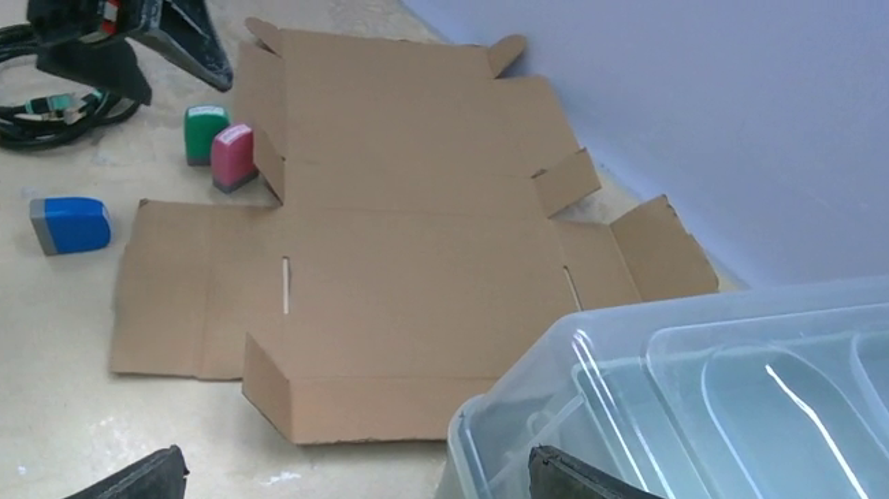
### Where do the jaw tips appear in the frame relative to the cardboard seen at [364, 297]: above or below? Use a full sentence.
In the frame, the jaw tips are below the cardboard seen at [364, 297].

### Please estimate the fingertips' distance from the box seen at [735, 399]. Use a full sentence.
Measured from the fingertips, the box seen at [735, 399] is 0.151 m away.

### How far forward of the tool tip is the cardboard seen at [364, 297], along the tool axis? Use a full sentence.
The approach-axis offset between the TCP and the cardboard seen at [364, 297] is 0.280 m.

